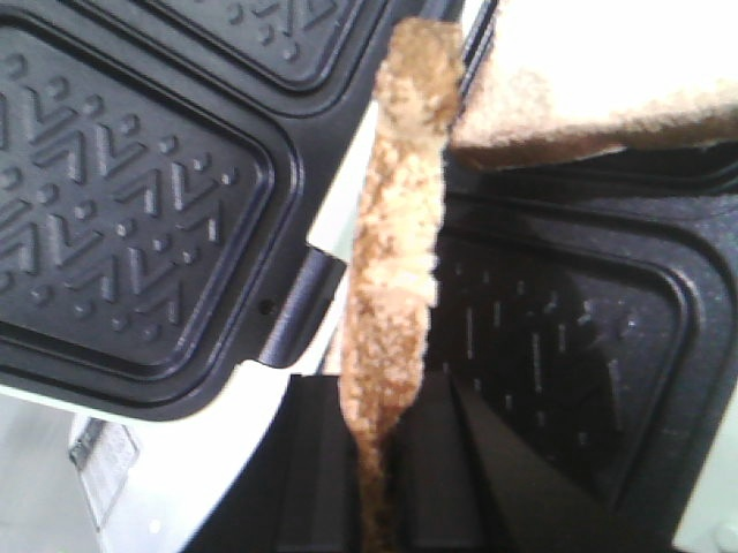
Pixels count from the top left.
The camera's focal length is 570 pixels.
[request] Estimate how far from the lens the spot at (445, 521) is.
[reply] 7.5cm
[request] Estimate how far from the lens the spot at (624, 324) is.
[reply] 14.8cm
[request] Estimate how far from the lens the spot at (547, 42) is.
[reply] 17.7cm
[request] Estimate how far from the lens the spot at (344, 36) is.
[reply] 22.8cm
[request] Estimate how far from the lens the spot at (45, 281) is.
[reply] 19.6cm
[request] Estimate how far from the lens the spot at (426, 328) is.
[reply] 9.8cm
